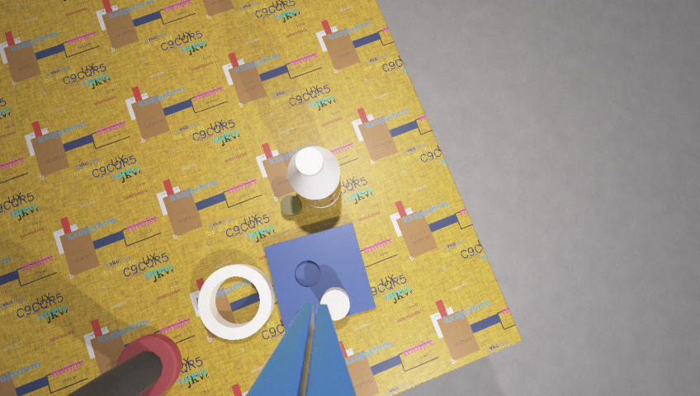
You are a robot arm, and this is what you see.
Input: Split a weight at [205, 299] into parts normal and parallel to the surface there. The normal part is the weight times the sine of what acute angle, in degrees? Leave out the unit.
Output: 89
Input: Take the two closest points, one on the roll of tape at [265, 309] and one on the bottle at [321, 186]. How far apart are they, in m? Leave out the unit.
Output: 0.131
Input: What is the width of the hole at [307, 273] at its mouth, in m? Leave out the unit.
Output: 0.041
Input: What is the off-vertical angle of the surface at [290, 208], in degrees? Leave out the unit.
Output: 90
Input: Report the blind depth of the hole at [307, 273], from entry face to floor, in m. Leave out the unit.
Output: 0.012
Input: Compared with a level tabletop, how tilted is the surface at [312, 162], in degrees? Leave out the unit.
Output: 0
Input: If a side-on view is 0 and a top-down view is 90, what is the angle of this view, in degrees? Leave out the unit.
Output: 83
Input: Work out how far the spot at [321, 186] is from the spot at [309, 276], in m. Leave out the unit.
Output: 0.197
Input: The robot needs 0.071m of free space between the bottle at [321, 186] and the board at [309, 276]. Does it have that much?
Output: No.
